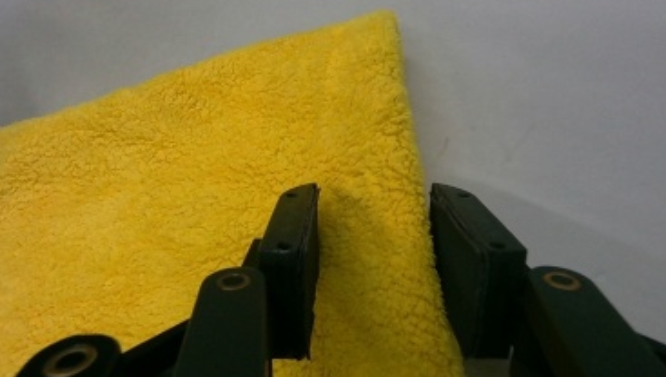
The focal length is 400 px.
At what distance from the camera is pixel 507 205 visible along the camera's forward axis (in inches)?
4.34

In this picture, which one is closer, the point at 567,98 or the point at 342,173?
the point at 342,173

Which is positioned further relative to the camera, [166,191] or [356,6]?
[356,6]

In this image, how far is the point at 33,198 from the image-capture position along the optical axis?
13.9 centimetres

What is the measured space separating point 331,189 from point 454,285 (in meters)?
0.038

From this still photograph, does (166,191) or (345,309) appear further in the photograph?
(166,191)

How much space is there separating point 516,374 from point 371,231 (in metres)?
0.039

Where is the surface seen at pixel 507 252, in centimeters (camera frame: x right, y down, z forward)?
(2.9, 1.1, 6.5)

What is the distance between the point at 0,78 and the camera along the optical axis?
0.691 ft

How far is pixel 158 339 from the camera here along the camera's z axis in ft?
0.201

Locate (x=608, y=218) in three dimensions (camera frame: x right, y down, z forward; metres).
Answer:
(0.073, 0.008, 0.102)

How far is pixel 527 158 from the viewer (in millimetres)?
114

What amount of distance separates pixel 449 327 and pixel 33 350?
0.113 m

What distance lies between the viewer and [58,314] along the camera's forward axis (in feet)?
0.370

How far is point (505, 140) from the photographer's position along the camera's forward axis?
0.389 ft

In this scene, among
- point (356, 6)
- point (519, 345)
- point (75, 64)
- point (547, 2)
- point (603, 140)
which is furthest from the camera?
point (75, 64)

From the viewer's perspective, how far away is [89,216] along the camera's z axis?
13.0 cm

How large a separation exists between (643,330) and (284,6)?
168 mm

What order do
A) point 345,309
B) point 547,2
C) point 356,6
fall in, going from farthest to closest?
point 356,6 > point 547,2 > point 345,309

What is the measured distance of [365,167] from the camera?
95 millimetres

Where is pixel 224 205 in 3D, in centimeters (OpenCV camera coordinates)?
(-3.1, 0.5, 11.4)

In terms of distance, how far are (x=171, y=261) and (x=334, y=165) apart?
0.052 metres
